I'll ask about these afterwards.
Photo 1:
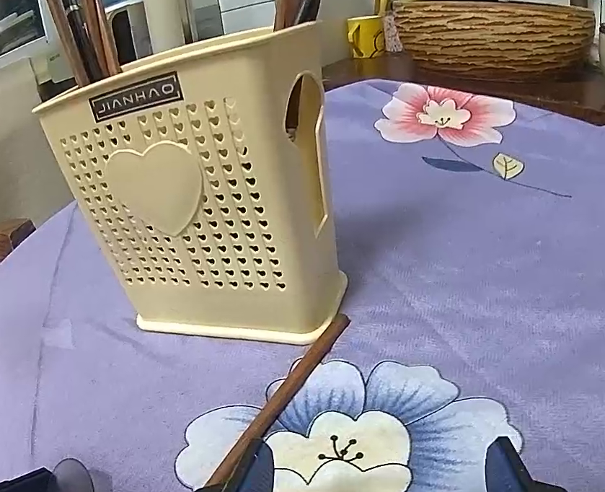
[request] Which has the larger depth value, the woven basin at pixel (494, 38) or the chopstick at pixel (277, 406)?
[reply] The woven basin.
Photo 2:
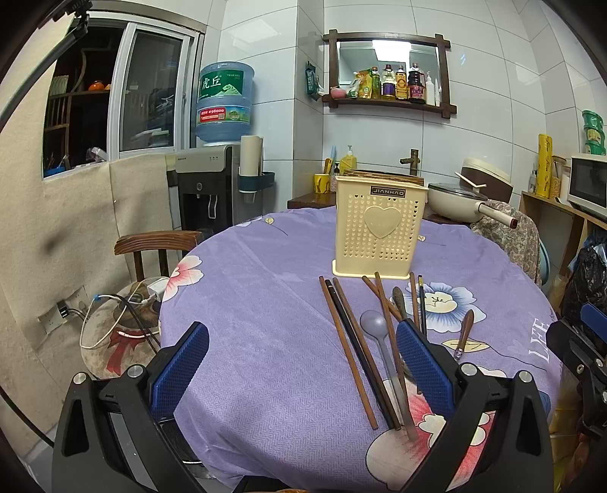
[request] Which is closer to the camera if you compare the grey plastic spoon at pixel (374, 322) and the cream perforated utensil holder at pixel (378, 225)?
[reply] The grey plastic spoon.
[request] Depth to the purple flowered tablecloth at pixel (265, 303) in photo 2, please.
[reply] 29.8 centimetres.
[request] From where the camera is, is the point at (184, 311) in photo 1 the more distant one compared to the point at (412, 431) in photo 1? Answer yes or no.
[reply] Yes.
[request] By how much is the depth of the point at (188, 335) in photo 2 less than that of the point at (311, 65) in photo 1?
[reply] 10.0 centimetres.
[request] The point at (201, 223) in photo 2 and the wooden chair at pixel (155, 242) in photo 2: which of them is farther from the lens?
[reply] The point at (201, 223) in photo 2.
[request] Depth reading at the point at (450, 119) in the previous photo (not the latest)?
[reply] 48.0 centimetres.
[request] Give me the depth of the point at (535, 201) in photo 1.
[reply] 30.9 centimetres.
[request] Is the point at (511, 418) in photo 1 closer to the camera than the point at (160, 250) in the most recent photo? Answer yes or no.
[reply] Yes.
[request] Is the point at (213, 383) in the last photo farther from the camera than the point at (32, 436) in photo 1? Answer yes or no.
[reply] No.
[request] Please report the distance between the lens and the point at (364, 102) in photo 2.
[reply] 106.9 centimetres.
